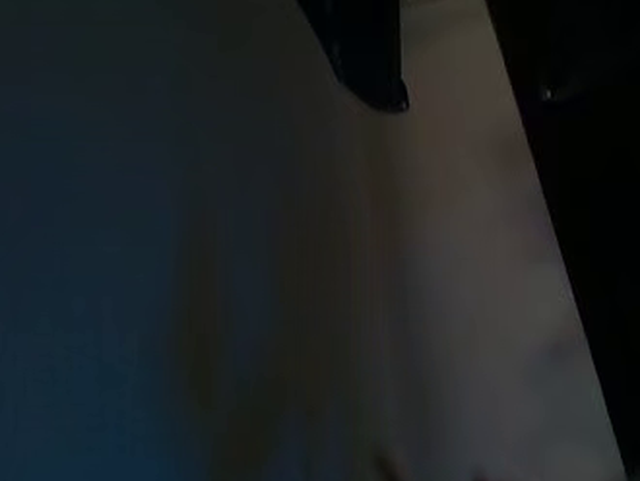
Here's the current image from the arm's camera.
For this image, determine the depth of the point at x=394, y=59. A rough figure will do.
About 9 centimeters.
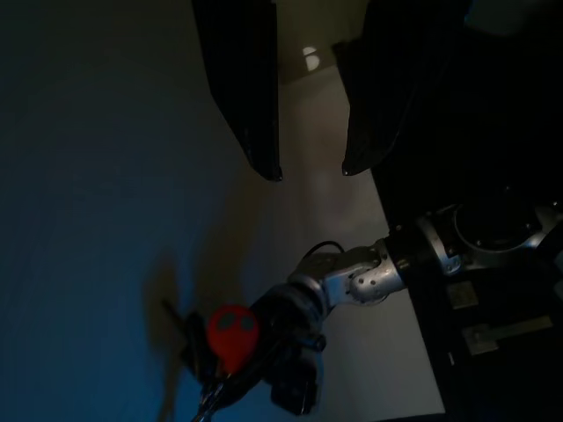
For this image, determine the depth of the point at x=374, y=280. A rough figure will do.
About 33 centimeters.
